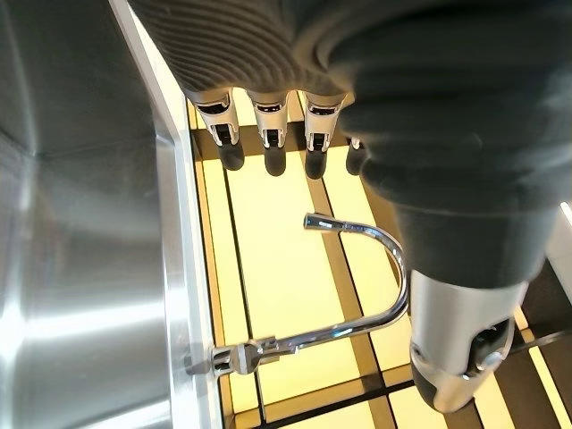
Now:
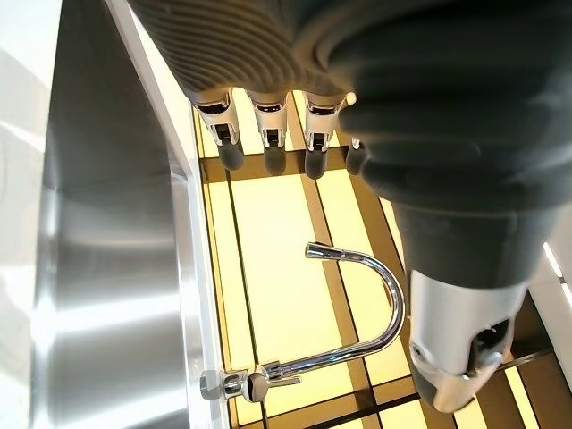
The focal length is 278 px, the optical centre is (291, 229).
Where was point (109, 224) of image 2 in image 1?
[88, 191]
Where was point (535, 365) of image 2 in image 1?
[560, 346]
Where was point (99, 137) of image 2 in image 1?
[73, 89]
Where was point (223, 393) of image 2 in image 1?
[212, 369]
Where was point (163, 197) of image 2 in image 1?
[147, 163]
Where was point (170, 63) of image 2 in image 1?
on the gripper
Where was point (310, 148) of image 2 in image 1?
on the gripper
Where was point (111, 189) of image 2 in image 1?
[91, 156]
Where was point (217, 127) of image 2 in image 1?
on the gripper
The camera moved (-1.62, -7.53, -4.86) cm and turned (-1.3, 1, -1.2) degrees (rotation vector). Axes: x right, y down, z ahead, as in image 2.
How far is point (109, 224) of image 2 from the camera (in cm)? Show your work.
Match in image 1: (88, 191)
Lens distortion: small
With the camera's turn undone = (88, 191) rotated by (1.3, -1, 1.2) degrees = (81, 180)
Parallax in y = 180 - 224 = -44 px
Pixels from centre = 180 - 229 = -49 px
Depth = (focal length * move down - pixels from centre * move ahead) / parallax = (278 * (-7.53) - (-49) * (-4.86)) / (-44) = (-2093.34 - 238.14) / (-44) = -2331.48 / (-44) = 53.0 cm
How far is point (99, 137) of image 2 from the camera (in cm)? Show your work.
Match in image 1: (73, 89)
Lens distortion: small
With the camera's turn undone = (73, 89) rotated by (1.3, -1, 1.2) degrees = (65, 74)
Parallax in y = 74 - 137 = -63 px
Pixels from centre = 74 - 229 = -155 px
Depth = (focal length * move down - pixels from centre * move ahead) / parallax = (278 * (-7.53) - (-155) * (-4.86)) / (-63) = (-2093.34 - 753.3) / (-63) = -2846.64 / (-63) = 45.2 cm
